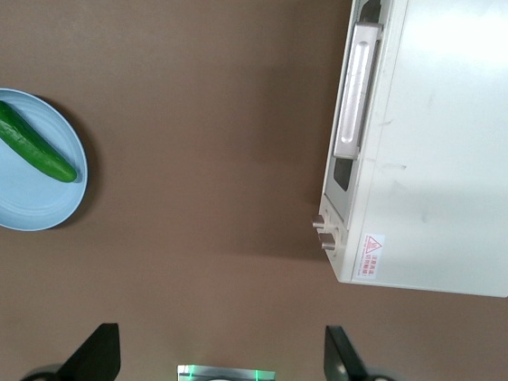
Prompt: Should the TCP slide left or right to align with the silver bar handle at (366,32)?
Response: right

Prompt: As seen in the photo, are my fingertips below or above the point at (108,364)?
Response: above

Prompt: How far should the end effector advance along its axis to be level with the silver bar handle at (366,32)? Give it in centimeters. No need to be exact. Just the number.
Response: 21

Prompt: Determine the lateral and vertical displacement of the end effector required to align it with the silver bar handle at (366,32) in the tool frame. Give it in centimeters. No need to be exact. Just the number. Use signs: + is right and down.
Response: [12, -20]

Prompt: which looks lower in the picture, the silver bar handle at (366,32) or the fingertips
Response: the fingertips

